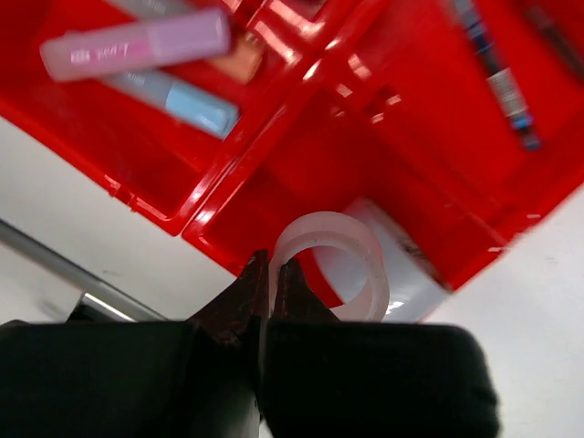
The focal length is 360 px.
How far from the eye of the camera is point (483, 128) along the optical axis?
239mm

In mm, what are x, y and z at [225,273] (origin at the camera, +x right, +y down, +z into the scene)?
(-54, 42, 294)

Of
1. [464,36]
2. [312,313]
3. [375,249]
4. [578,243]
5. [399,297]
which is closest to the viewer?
[312,313]

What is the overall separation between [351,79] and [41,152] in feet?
0.778

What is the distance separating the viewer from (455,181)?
177 millimetres

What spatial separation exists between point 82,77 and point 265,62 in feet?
0.369

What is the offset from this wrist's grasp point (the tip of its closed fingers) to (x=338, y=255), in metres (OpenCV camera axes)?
(0.033, 0.003, 0.057)

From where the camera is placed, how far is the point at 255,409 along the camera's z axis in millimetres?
73

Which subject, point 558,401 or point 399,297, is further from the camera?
point 558,401

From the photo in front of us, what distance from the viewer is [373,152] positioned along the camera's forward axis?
250 millimetres

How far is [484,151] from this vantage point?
9.64 inches

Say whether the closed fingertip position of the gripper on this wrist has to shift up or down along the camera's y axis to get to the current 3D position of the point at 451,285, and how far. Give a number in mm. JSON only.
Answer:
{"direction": "down", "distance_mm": 26}

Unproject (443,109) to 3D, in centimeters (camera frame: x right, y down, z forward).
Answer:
(10.0, -7.5, 23.7)

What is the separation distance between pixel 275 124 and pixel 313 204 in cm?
10.2

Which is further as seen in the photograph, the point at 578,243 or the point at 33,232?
the point at 33,232

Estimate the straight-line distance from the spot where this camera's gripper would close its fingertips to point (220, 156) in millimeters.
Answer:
65

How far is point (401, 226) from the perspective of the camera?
0.878 ft

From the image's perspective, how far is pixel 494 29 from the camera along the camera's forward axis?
216mm

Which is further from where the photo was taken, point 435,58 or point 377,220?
point 435,58

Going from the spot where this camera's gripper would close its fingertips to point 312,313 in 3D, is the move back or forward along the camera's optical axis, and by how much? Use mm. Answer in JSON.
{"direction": "back", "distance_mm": 65}

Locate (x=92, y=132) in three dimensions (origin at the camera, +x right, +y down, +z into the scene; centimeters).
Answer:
(-11.6, -5.2, 20.7)

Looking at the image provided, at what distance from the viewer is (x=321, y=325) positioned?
3.4 cm

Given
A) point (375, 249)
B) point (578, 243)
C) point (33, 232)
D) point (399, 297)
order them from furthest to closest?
1. point (33, 232)
2. point (578, 243)
3. point (399, 297)
4. point (375, 249)

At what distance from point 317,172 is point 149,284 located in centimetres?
17.0

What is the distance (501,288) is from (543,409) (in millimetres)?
142

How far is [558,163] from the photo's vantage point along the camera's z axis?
22.3 cm

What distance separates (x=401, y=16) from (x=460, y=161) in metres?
0.107
